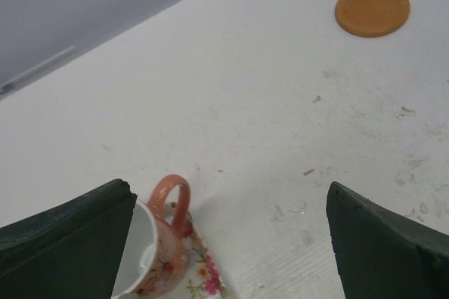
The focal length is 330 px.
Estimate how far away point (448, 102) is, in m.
0.34
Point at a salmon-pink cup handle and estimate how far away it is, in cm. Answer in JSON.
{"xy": [171, 180], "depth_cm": 28.4}
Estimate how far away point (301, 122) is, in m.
0.37
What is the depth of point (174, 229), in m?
0.30
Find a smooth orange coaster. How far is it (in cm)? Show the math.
Pixel: (372, 7)
Edges: (335, 10), (409, 10)
Size in pixels = 409 - 335 = 74 px
True size ~ 8.8 cm
Distance = focal length * true size / size in pixels = 330 * 8.8 / 74 = 39.2 cm
